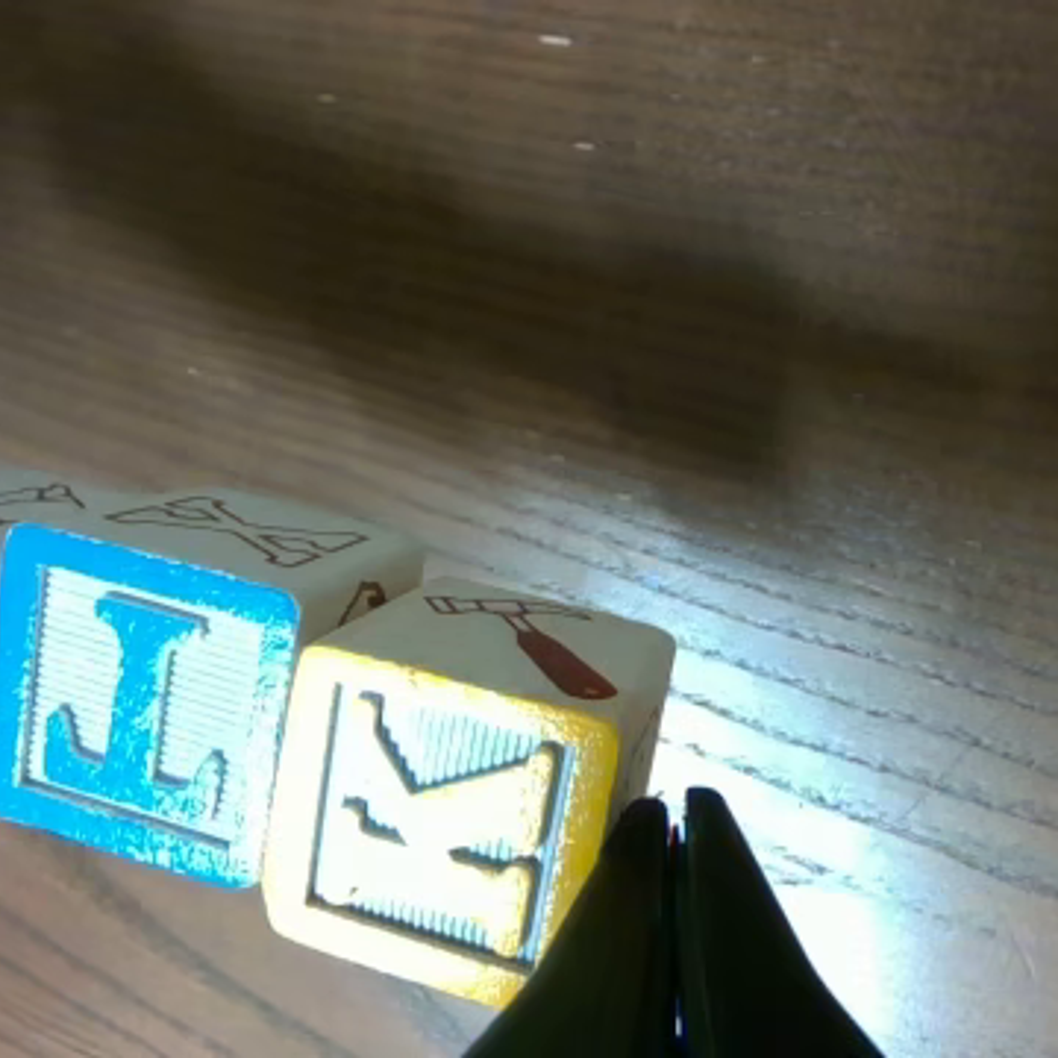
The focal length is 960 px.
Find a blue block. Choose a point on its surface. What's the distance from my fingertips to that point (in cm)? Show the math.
Where the fingertips would meet: at (647, 875), depth ≈ 9.5 cm
Blue block: at (145, 642), depth ≈ 8.9 cm
Forward = object depth - fingertip depth = 8.9 - 9.5 = -0.6 cm
Right of the fingertips ≈ -4.7 cm
Down from the fingertips ≈ -2.4 cm
Straight-line distance = sqrt(forward^2 + right^2 + down^2) = sqrt((-0.6)^2 + (-4.7)^2 + (-2.4)^2) = 5.3 cm
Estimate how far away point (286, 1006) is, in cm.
19.8
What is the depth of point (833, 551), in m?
0.152
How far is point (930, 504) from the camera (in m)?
0.147
